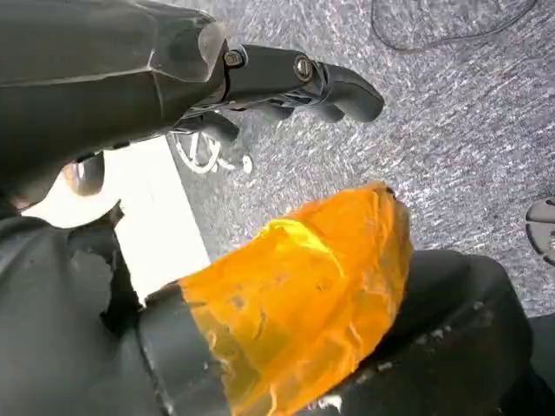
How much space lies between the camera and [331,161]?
67.0 centimetres

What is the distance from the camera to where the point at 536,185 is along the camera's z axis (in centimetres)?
46.3

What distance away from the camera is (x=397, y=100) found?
0.557 metres

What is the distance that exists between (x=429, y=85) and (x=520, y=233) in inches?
9.37

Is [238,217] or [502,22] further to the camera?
[238,217]

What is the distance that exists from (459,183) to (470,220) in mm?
57

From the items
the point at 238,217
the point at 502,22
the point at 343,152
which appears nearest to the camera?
the point at 502,22

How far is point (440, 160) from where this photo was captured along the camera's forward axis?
21.17 inches

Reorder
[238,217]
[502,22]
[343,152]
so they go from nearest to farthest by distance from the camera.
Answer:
[502,22] < [343,152] < [238,217]

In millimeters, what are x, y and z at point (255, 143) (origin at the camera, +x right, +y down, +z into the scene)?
(-46, -135, 787)

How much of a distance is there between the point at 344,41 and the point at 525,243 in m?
0.398

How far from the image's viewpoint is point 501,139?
47.7cm

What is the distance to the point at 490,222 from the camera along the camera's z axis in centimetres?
51.5

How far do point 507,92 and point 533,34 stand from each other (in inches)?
2.63

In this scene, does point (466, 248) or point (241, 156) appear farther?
point (241, 156)

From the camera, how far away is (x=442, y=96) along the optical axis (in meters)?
0.512

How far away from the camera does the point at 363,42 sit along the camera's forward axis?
56.7 centimetres

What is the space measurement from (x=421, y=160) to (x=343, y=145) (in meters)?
0.138

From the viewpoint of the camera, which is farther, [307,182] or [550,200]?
[307,182]

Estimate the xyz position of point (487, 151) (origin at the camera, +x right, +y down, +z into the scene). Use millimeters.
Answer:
(282, -76, 492)

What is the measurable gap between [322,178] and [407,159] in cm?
17.1

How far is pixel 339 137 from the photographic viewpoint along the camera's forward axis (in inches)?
25.38

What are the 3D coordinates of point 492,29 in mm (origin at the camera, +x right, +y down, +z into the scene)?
(263, -218, 451)
